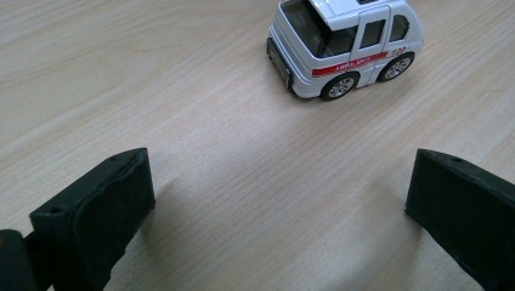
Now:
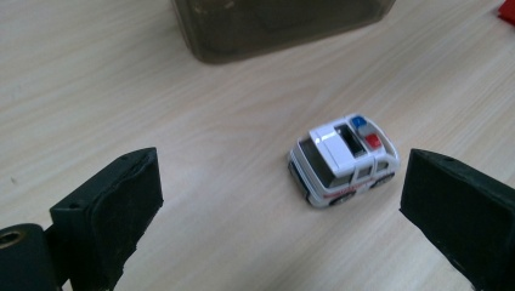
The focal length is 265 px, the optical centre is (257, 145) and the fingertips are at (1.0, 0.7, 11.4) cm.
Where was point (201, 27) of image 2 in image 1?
out of view
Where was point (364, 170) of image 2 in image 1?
[374, 27]
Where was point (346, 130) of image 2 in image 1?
out of view
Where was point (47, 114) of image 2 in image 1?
out of view
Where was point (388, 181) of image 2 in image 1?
[403, 70]
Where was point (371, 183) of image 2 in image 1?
[380, 65]
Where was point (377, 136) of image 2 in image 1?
out of view
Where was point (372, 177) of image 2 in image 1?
[382, 51]
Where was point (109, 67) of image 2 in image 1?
out of view
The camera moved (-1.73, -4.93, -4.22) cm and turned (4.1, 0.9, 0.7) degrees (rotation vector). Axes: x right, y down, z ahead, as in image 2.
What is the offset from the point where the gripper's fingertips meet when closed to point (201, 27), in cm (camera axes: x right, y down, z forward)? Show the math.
In image 1: out of view, so can't triangulate
Depth ≈ 20.0 cm
Right of the camera = (x − centre x) × depth / focal length = (201 − 257) × 20.0 / 265 = -4.2 cm
Down from the camera = (y − centre y) × depth / focal length = (27 − 145) × 20.0 / 265 = -8.9 cm
Offset = (right, down, depth) − fingertips = (-4.2, -8.9, 20.0) − (1.0, 0.7, 11.4) = (-5.2, -9.6, 8.6) cm
Between the fingers? no
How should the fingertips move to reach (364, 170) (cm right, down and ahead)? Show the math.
In image 1: (374, 27)
Lens distortion: small
With the camera's turn undone = (374, 27) rotated by (-4.1, -0.9, -0.7) degrees = (365, 48)
Shift in y = 48 − 170 = -122 px
Pixels from centre = 48 − 145 = -97 px
Depth = (focal length × move down − pixels from centre × move ahead) / shift = (265 × (-4.93) − (-97) × (-4.22)) / (-122) = (-1306.45 − 409.34) / (-122) = -1715.79 / (-122) = 14.1 cm
Right of the camera = (x − centre x) × depth / focal length = (364 − 257) × 14.1 / 265 = 5.7 cm
Down from the camera = (y − centre y) × depth / focal length = (170 − 145) × 14.1 / 265 = 1.3 cm
Offset = (right, down, depth) − fingertips = (5.7, 1.3, 14.1) − (1.0, 0.7, 11.4) = (4.7, 0.6, 2.7) cm
Between the fingers? no
